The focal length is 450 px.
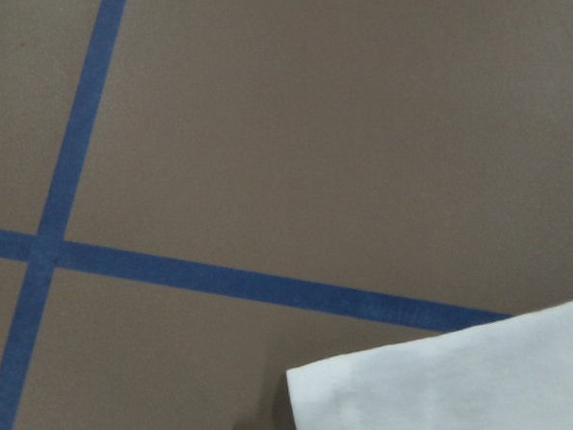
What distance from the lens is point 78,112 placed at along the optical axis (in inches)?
6.87

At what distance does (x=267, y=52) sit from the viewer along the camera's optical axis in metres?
0.179

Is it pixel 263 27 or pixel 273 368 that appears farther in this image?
pixel 263 27

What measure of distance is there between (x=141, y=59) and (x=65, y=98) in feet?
0.107

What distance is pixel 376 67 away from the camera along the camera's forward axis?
0.177 m

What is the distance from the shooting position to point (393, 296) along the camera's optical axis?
0.521ft

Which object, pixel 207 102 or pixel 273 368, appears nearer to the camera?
pixel 273 368

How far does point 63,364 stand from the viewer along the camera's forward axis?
15.6 centimetres

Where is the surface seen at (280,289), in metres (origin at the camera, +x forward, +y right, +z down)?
(0.160, -0.002, 0.026)

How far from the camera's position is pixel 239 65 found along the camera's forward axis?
17.7cm

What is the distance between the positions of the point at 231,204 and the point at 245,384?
6.3 cm

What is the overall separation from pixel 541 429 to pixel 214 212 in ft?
0.441

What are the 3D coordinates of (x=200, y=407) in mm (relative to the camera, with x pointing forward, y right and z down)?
(152, -29, 65)

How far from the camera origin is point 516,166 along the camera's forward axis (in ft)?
0.550

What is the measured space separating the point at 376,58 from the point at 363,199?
2.25 inches

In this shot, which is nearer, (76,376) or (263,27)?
(76,376)

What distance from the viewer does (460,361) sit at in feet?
0.504

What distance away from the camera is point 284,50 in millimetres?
179

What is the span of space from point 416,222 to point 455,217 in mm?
14

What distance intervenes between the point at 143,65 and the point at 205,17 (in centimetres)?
3.1

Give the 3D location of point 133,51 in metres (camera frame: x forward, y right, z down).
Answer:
(0.179, -0.060, -0.064)
